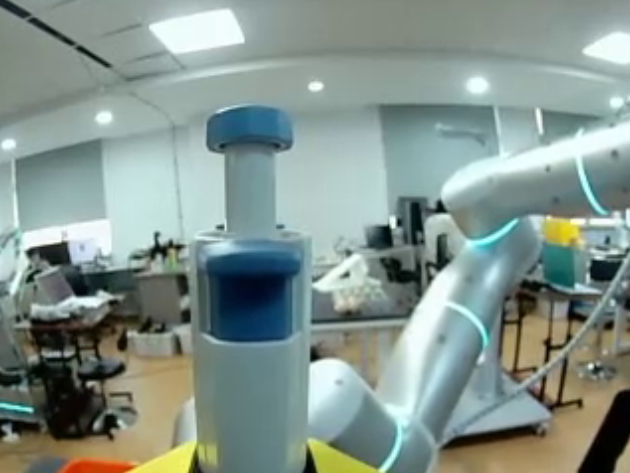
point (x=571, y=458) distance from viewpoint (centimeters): 160.3
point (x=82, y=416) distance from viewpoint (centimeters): 219.3
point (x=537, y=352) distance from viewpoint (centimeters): 313.7
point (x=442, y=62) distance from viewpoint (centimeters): 368.0
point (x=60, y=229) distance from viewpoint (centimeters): 515.5
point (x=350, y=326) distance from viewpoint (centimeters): 166.2
